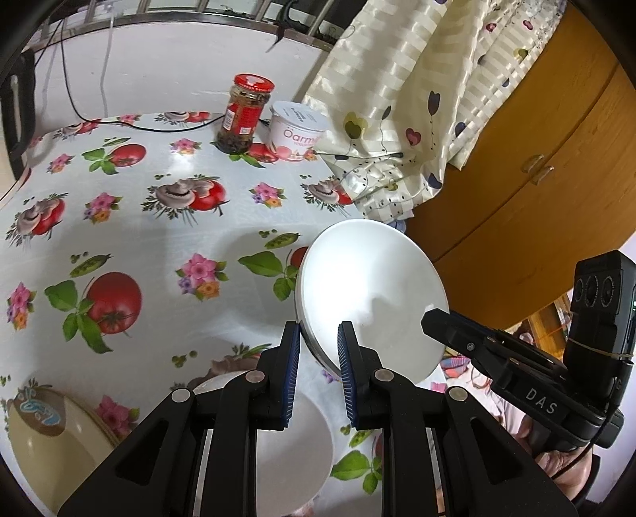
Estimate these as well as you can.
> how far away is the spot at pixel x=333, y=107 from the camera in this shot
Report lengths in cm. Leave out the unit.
51.0
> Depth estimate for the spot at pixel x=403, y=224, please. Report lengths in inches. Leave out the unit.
34.4
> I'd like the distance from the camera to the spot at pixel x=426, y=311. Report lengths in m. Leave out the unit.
0.166
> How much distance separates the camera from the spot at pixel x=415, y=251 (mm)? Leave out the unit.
171
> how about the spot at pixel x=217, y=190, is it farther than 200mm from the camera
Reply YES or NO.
YES.
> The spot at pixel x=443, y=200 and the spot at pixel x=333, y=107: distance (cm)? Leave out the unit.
61.2
